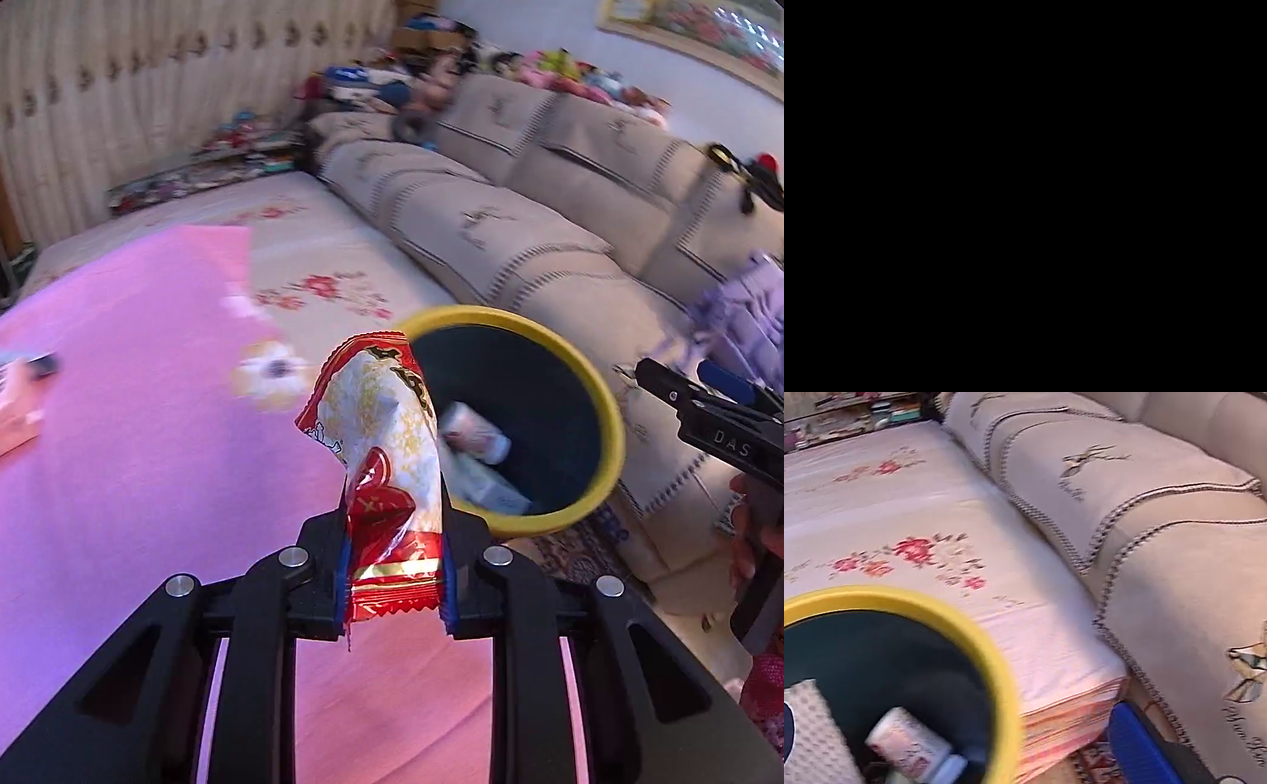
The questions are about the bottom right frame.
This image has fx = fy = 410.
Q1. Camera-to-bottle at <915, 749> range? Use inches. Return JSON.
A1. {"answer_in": 12.7}

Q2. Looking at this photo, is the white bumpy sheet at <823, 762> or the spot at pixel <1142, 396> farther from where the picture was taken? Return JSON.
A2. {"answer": "spot at pixel <1142, 396>"}

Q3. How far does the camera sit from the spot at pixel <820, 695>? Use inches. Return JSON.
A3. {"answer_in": 12.0}

